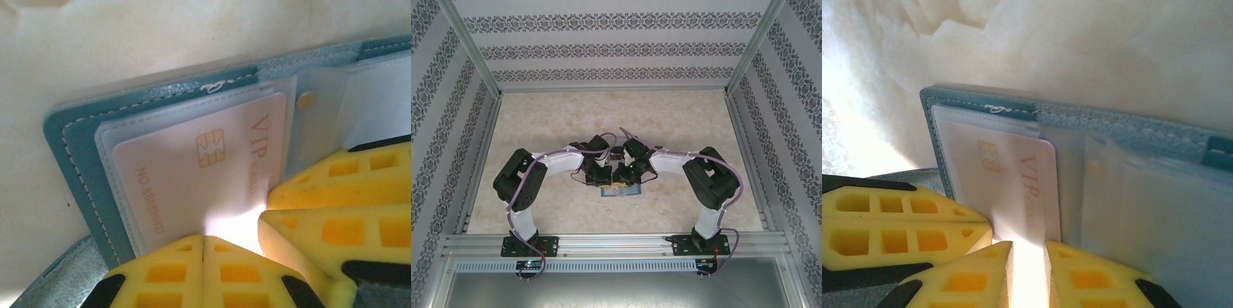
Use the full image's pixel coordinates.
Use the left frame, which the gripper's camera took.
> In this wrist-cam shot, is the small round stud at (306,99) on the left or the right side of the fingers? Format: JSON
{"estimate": "right"}
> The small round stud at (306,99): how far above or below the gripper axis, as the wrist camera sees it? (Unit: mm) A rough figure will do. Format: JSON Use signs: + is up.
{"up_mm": 51}
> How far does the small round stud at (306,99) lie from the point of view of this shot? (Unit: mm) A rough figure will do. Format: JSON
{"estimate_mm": 87}
